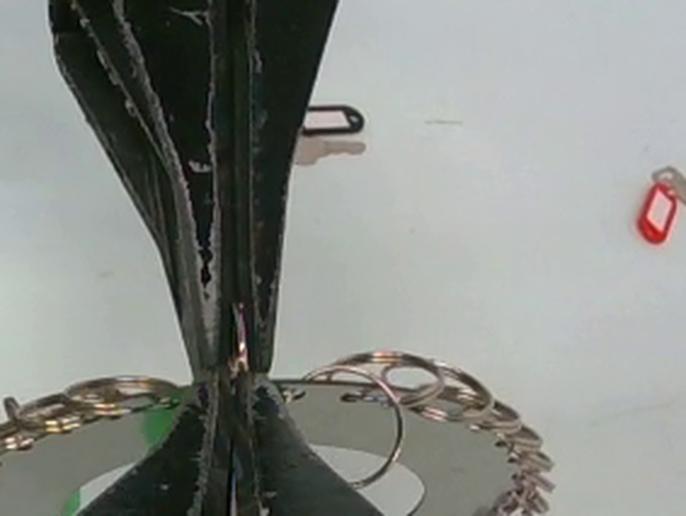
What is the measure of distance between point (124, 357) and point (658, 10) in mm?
501

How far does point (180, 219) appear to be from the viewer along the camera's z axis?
157 mm

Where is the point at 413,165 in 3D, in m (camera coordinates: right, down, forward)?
(0.040, -0.054, 0.572)

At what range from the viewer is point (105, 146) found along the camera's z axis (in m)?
0.18

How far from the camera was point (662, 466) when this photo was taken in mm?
512

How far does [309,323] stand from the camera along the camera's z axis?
0.49 meters

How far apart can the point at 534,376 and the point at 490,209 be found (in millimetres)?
109

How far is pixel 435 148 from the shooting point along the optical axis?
58.6 cm

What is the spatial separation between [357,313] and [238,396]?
37.3 centimetres

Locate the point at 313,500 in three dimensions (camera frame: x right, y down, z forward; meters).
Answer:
(-0.003, 0.024, 0.092)

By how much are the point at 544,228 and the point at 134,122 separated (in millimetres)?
433

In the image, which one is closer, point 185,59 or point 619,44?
point 185,59

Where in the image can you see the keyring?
(61,492)

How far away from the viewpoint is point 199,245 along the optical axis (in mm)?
151

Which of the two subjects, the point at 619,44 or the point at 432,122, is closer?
the point at 432,122

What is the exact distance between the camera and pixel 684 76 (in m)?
0.70

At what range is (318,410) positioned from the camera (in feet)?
0.58

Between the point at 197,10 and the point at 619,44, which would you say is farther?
the point at 619,44
